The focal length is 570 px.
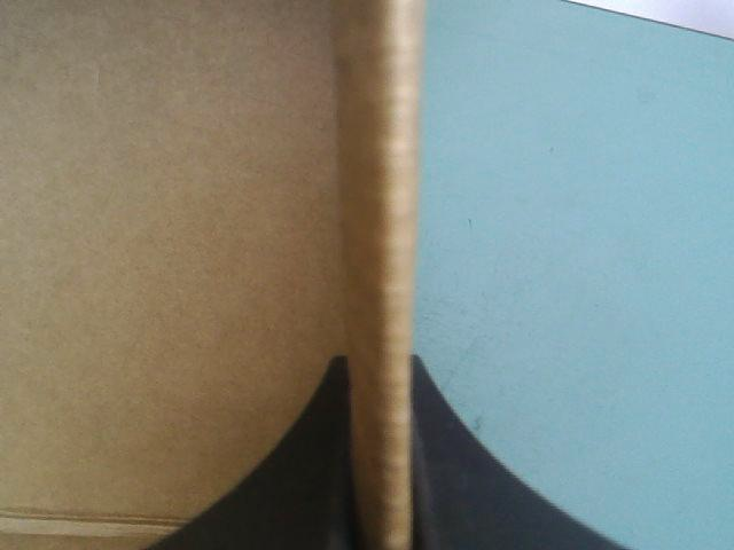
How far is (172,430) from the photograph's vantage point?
0.549ft

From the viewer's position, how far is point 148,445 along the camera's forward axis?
169 mm

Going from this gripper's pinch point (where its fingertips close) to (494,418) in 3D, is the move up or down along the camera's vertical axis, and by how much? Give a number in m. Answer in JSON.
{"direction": "down", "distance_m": 0.082}

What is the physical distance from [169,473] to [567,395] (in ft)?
0.958

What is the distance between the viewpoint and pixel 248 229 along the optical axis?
0.157m

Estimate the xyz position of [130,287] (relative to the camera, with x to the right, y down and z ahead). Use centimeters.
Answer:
(-6.7, 1.1, 16.1)

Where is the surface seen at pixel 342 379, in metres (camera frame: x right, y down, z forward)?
(-0.004, 0.024, 0.105)

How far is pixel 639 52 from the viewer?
0.460 meters

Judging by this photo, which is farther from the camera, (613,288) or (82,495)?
(613,288)

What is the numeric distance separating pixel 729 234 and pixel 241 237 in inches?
15.58

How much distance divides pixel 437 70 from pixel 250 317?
1.137ft

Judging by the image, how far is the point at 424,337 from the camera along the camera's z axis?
15.59 inches

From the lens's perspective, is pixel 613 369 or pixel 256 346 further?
pixel 613 369

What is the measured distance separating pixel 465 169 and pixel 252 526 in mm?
389

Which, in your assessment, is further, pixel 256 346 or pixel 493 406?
pixel 493 406

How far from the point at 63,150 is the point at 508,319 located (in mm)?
315

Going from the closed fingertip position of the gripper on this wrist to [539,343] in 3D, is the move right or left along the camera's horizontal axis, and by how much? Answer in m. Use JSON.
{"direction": "right", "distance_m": 0.119}

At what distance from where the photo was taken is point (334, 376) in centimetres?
10.6

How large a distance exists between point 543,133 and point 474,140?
0.053 metres

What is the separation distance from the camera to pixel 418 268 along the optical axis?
0.409 metres

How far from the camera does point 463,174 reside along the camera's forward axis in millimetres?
429

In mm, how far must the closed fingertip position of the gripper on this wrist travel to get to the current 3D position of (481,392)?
282

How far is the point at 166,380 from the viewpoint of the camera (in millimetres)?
165

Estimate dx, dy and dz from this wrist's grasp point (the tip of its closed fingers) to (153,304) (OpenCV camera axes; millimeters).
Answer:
(-62, -16, 39)

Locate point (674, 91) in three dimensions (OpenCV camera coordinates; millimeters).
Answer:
(243, -124, 450)
